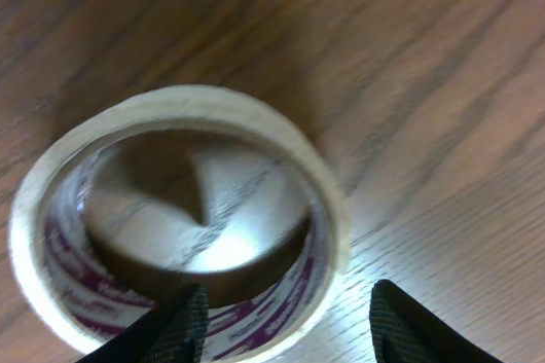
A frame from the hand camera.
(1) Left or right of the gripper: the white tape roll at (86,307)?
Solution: left
